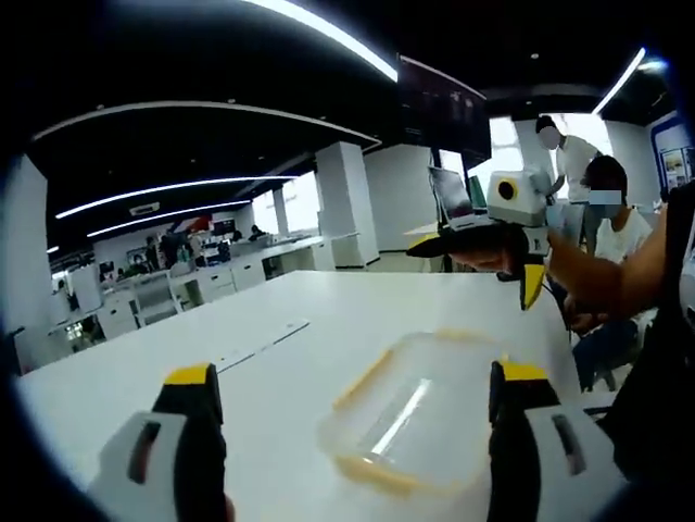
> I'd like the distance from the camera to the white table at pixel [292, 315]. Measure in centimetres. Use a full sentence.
From where the picture was taken, the white table at pixel [292, 315] is about 61.7 centimetres away.
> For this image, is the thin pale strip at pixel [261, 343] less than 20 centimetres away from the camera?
No.
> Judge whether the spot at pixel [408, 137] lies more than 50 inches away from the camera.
No.
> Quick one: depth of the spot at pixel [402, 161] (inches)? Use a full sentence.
The spot at pixel [402, 161] appears at a camera distance of 182.8 inches.
